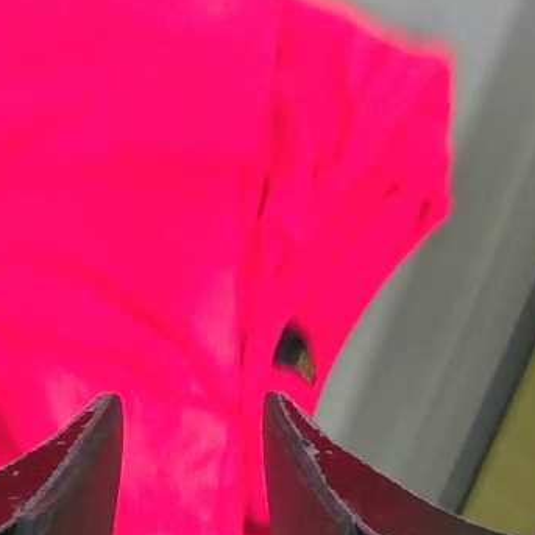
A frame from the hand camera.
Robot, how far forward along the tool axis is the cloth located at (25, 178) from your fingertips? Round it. 8 centimetres
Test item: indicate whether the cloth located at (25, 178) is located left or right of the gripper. left
